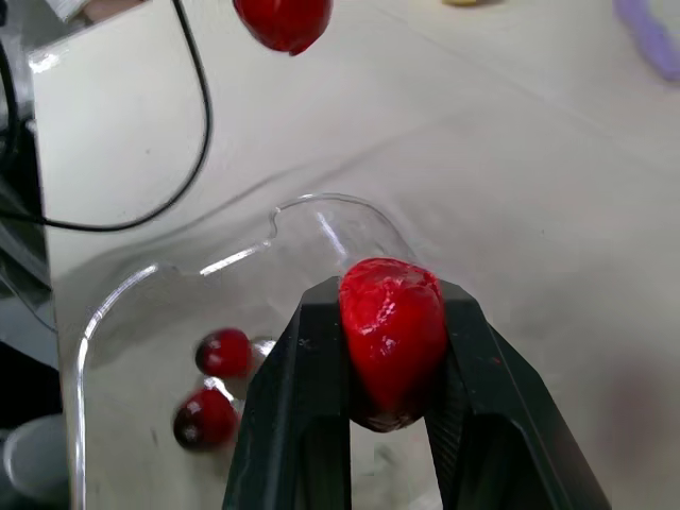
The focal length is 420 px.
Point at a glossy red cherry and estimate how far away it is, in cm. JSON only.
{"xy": [206, 420], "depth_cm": 20.0}
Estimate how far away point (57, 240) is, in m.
0.343
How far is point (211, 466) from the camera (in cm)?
20.7
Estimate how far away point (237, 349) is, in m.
0.220
